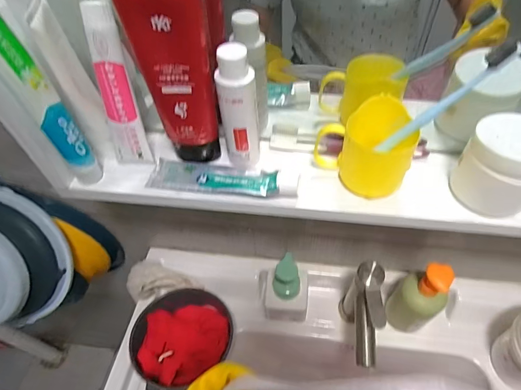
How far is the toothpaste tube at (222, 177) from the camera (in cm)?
37.6
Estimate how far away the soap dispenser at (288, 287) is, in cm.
61.2
